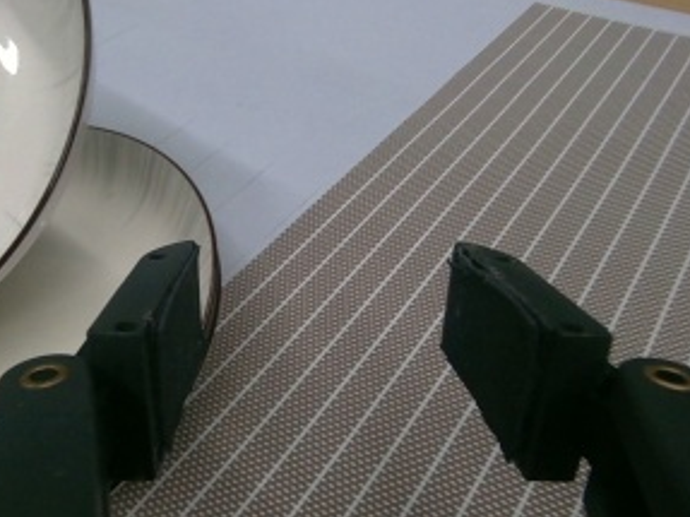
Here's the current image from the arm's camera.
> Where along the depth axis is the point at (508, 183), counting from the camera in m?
Approximately 0.251 metres.
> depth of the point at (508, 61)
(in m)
Approximately 0.325 metres.
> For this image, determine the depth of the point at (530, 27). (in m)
Approximately 0.353 metres.
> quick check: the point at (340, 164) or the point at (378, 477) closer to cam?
The point at (378, 477).
